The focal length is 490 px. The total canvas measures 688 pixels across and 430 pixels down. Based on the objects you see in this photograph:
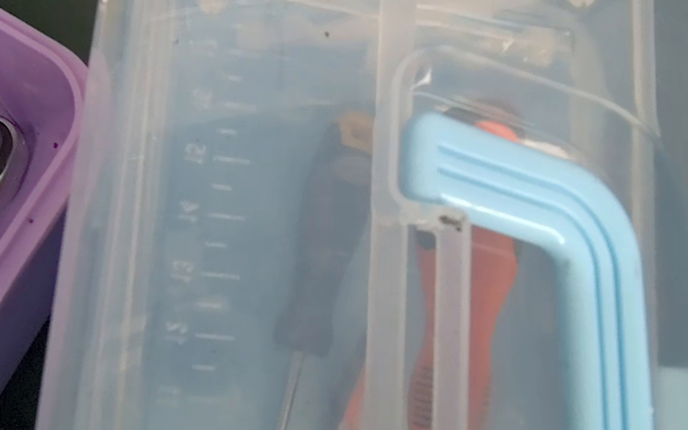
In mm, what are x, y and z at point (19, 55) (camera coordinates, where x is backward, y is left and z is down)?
(-143, 98, -44)

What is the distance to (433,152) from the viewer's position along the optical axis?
0.106 meters

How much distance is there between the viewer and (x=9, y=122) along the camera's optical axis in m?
0.189

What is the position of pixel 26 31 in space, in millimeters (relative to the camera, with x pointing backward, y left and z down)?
(-135, 89, -48)

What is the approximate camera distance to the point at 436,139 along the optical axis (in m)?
0.105

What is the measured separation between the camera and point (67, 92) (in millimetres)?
149

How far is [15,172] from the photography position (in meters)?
0.189

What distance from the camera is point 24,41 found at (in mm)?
135

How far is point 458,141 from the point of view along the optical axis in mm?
105

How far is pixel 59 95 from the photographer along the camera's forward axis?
6.17 inches

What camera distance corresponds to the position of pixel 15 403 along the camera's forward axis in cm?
17.2
